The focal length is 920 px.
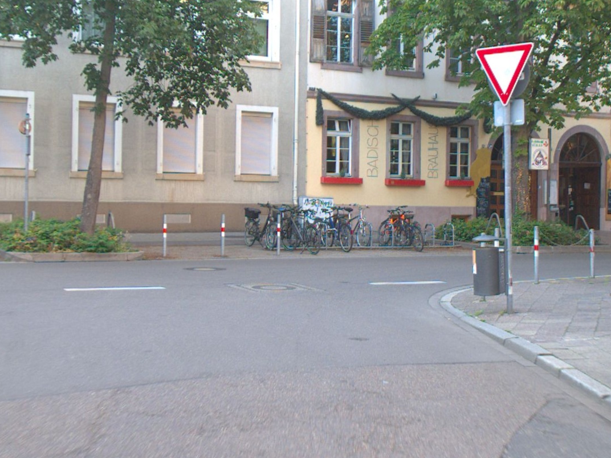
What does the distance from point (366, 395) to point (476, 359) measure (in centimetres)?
223

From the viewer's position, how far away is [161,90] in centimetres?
2326

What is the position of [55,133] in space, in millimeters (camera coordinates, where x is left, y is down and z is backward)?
(7141, -2610, -26331)

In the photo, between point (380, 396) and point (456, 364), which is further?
point (456, 364)

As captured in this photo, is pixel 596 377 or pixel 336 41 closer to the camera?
pixel 596 377

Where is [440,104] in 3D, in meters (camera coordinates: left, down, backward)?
(-4.76, -4.16, -32.03)

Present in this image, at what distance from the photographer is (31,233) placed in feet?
65.8

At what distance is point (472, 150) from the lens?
108 feet

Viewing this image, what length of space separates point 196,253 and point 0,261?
4.76 meters

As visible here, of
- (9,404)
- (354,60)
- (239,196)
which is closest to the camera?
(9,404)

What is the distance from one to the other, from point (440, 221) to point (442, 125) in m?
3.22

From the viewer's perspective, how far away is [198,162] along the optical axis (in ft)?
92.8

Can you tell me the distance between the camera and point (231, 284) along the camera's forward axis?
1531 cm

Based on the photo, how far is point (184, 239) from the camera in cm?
2618

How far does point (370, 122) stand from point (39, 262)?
1419 centimetres

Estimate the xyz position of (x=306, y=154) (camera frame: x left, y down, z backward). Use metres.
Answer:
(-0.03, -2.30, -29.81)

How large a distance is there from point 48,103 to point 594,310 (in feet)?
61.2

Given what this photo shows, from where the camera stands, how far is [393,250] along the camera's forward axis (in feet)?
83.0

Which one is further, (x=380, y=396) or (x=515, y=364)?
(x=515, y=364)

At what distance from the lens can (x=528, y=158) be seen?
1040 inches

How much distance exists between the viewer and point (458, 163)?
3268 cm

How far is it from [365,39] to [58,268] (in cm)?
1585

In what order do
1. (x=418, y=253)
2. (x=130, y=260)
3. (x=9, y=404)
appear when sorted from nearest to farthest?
(x=9, y=404) → (x=130, y=260) → (x=418, y=253)
